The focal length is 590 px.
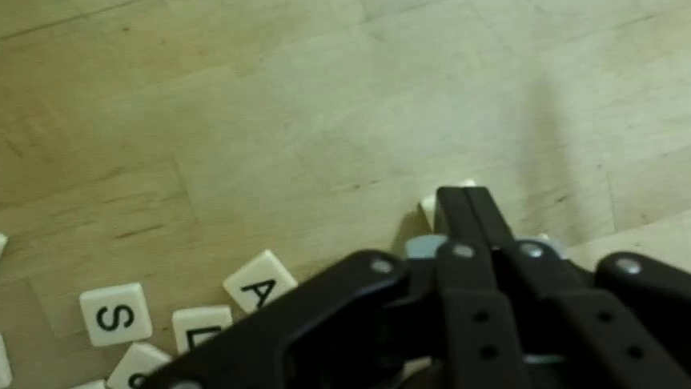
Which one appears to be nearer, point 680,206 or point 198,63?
point 198,63

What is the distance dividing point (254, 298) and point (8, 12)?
0.363 feet

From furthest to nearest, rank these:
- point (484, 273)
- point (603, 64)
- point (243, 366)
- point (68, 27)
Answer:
point (603, 64) > point (68, 27) > point (484, 273) > point (243, 366)

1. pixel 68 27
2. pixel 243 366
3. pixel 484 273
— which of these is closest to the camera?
pixel 243 366

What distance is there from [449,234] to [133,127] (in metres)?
0.10

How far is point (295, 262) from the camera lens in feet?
0.64

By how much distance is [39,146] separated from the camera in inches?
6.89

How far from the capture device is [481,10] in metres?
0.18

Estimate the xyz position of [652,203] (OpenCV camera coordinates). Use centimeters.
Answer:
(10.6, 0.3, 20.3)

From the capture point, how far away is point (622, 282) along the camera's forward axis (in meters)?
0.12

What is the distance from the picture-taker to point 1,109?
0.560ft

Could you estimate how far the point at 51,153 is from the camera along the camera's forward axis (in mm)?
176

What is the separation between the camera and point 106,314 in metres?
0.19

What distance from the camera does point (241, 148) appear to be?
0.18m

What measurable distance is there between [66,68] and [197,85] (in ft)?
0.12

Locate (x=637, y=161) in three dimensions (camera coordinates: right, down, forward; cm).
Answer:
(9.9, -1.1, 19.7)

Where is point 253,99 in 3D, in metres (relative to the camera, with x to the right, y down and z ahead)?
(-0.028, -0.029, 0.177)

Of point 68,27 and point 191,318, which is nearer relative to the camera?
point 68,27

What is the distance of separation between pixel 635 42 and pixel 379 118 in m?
0.09

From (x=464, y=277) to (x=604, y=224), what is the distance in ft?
0.35

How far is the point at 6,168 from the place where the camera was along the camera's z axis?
0.18 metres

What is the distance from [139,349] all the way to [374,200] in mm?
91
